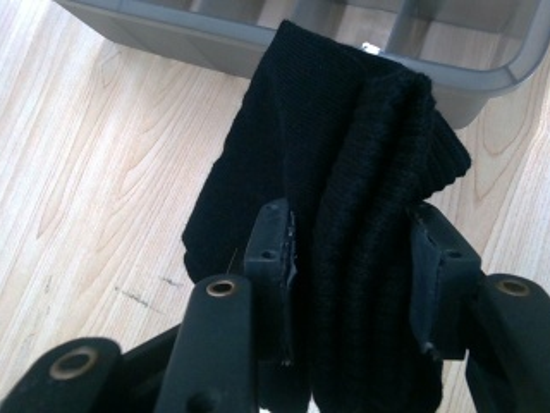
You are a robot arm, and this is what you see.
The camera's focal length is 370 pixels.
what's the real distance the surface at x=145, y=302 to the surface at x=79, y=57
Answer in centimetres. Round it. 21
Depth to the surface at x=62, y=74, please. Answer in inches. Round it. 13
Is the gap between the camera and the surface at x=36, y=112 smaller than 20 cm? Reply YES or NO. NO.
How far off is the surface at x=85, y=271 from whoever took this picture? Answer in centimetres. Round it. 28
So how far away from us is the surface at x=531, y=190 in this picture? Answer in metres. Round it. 0.20
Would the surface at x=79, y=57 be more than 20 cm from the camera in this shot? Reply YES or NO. YES.
